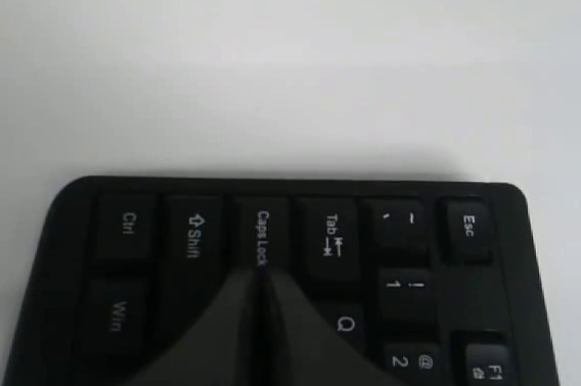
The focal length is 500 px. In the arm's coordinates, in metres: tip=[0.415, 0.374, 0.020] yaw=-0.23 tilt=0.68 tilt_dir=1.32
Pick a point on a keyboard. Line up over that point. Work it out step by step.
Keyboard: pixel (418, 270)
Where the gripper would land: (254, 333)
Error right in the image ≈ 0.042 m
Error up in the image ≈ 0.017 m
Image right, in the arm's axes = (cos(yaw), sin(yaw)) = (cos(-0.23), sin(-0.23)) = (0.974, -0.228)
Image up, in the arm's axes = (-sin(yaw), cos(yaw)) = (0.228, 0.974)
Move = error right · image right + error up · image up = 0.042 · (0.974, -0.228) + 0.017 · (0.228, 0.974) = (0.045, 0.007) m
Target = tip + move = (0.415, 0.374) + (0.045, 0.007) = (0.460, 0.381) m
Distance to move = √(0.045² + 0.007²) = 0.046 m
Lined up before moving (within 0.02 m)? 0.046 ≥ 0.02, so no
